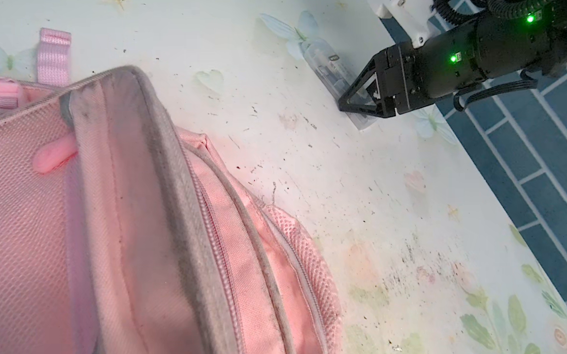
Checking the surface at 4,53 against the surface at 538,53, the farther from the camera turns out to be the surface at 538,53.
Between the surface at 428,287 and the surface at 549,309, the one that lies farther from the camera is the surface at 549,309.
Between the surface at 415,190 and the surface at 323,223, the one more in the foreground is the surface at 323,223.
In this image, the depth of the surface at 258,186 is roughly 14 inches.
The direct distance between the surface at 415,190 and the surface at 538,53 works out to 7 inches.
